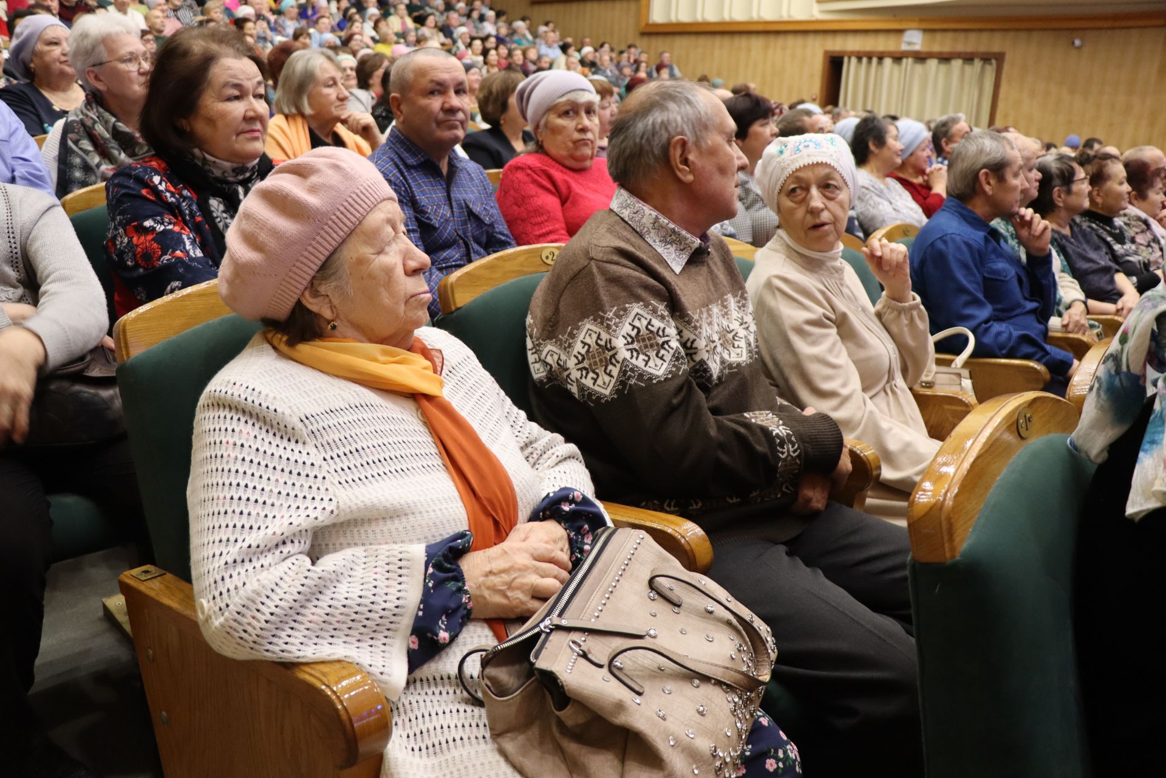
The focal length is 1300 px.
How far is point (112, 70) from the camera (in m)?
3.185
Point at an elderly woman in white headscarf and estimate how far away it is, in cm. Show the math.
Pixel: (841, 316)
Edge pixels: (781, 138), (903, 516)
Size in the image = sqrt((903 - 781)^2 + (516 - 138)^2) = 397 px
Real size: about 82.1 cm
Distance from the camera = focal length * real size / size in the image = 1300 * 82.1 / 397 = 268.8 cm
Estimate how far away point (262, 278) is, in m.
1.896
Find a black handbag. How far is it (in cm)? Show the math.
Pixel: (77, 403)
Edge pixels: (25, 447), (116, 364)
Size in the image = sqrt((116 - 25)^2 + (447 - 364)^2) = 123 px
Real size: about 21.4 cm
Distance from the camera = focal length * real size / size in the image = 1300 * 21.4 / 123 = 226.2 cm
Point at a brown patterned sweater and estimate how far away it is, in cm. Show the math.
Pixel: (667, 378)
Edge pixels: (572, 242), (783, 539)
Size in the image = sqrt((783 - 572)^2 + (539 - 242)^2) = 364 px
Real size: about 63.5 cm
Distance from the camera = focal length * real size / size in the image = 1300 * 63.5 / 364 = 226.8 cm
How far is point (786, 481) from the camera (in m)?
2.328
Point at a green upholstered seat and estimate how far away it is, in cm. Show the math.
Pixel: (63, 506)
Edge pixels: (77, 555), (102, 205)
Size in the image = sqrt((102 - 77)^2 + (555 - 205)^2) = 351 px
Real size: about 62.5 cm
Distance from the camera = focal length * real size / size in the image = 1300 * 62.5 / 351 = 231.5 cm
